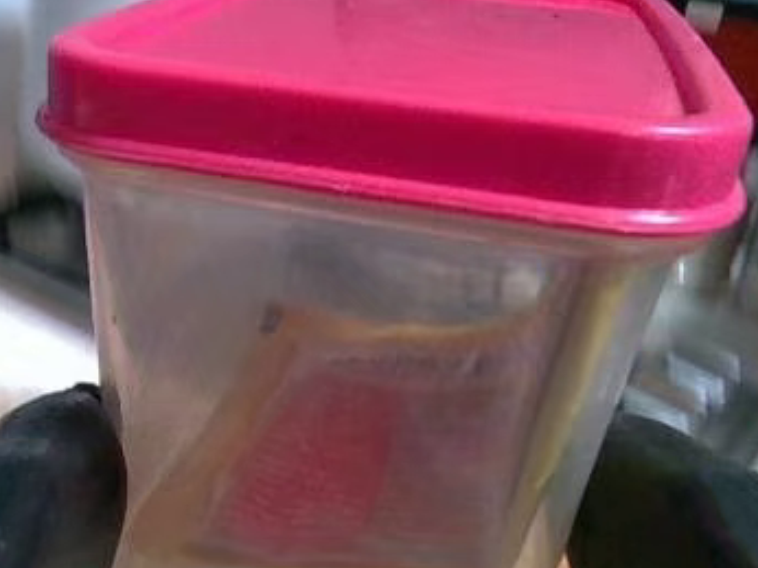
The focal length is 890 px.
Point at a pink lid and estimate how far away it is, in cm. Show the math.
Position in the image: (542, 75)
Edges: (56, 39), (749, 126)
Span in the image = √((749 − 56)² + (126 − 39)²) = 698 px
True span ≈ 5.9 cm
Distance = focal length × true span / span in the image = 890 × 5.9 / 698 = 7.5 cm
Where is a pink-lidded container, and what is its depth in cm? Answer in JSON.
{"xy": [395, 198], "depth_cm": 7.1}
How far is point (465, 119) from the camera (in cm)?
6.8
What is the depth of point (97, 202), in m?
0.086
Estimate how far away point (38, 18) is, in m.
0.470
